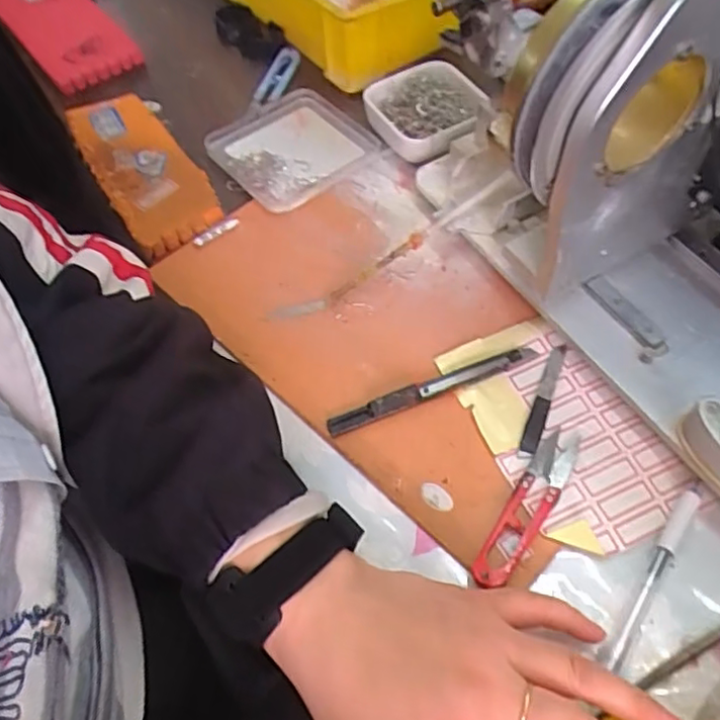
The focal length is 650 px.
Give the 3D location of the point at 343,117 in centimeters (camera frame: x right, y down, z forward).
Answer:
(-1.4, -20.0, 53.6)

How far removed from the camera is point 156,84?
0.584m

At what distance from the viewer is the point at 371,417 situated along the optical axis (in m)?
0.386

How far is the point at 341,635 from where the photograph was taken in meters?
0.289

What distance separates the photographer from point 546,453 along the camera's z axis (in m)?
0.372

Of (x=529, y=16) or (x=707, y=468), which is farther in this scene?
(x=529, y=16)

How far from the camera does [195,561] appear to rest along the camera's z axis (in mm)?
309

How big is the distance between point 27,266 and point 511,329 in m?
0.282

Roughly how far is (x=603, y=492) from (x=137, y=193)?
384 millimetres

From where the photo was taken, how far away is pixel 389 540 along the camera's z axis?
353mm

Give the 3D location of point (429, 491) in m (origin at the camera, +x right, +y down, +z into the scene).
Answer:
(0.039, 0.074, 0.364)

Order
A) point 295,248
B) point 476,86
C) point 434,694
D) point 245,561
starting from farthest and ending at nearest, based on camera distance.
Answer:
point 476,86
point 295,248
point 245,561
point 434,694

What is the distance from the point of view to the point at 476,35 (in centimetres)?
38.0

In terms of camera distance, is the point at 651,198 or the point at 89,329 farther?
the point at 651,198

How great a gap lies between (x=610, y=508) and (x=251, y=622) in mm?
198

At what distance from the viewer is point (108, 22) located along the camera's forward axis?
0.607m

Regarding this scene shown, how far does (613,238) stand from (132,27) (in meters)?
0.498

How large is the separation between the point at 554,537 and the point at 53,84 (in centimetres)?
55.2

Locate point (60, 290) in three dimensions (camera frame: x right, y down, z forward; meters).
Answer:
(-0.153, -0.035, 0.330)

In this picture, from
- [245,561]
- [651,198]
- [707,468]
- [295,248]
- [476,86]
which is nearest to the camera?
[245,561]

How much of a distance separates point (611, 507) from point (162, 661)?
0.290 m

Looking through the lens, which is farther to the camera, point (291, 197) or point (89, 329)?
point (291, 197)

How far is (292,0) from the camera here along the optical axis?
1.731ft
